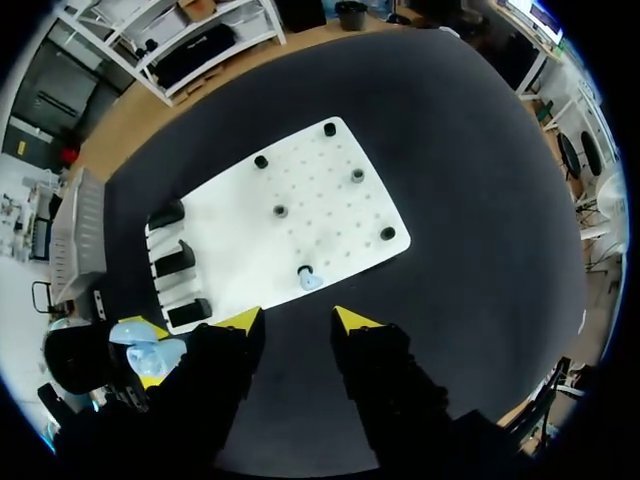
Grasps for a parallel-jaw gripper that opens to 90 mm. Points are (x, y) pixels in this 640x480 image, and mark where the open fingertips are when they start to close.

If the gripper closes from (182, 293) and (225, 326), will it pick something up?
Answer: No

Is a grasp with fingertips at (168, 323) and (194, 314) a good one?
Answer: No

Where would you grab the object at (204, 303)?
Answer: [[190, 293], [202, 329]]

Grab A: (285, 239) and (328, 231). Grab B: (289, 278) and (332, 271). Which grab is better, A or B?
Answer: B

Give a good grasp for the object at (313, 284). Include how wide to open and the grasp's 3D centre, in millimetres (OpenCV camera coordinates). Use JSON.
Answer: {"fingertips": [[295, 290], [324, 263]], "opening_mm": 35, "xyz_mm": [3, 38, 183]}

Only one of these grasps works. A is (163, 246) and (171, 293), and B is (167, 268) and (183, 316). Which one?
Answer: A

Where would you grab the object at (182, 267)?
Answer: [[177, 245], [186, 279]]

